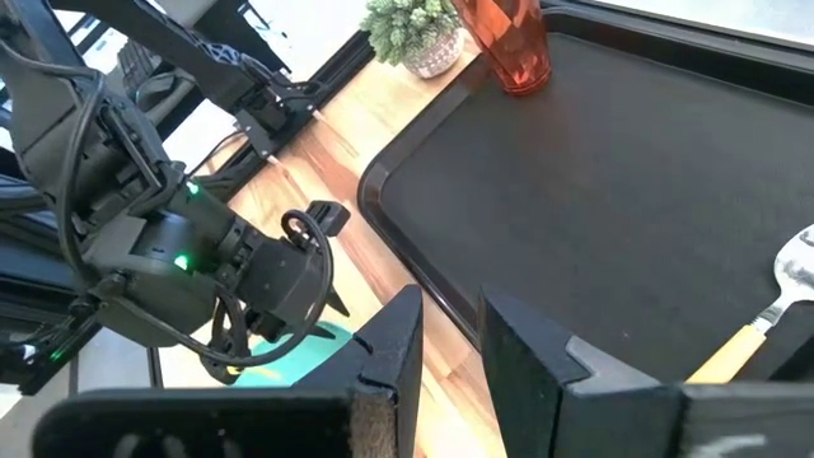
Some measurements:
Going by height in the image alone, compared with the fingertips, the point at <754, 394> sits lower.
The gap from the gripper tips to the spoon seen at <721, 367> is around 274 mm.
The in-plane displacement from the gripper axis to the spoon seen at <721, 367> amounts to 200 mm to the right and 131 mm down.
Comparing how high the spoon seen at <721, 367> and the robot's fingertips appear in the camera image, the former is lower.
